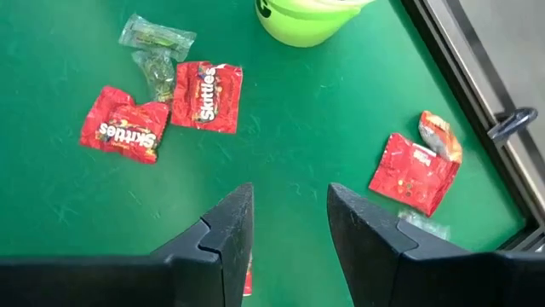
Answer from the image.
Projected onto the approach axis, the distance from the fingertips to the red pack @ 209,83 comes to 22.4cm.
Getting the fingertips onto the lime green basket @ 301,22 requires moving 2.0cm to the right, 7.8cm up and 20.5cm forward.
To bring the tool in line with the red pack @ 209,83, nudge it left.
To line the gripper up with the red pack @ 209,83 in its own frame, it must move 1.6cm up.
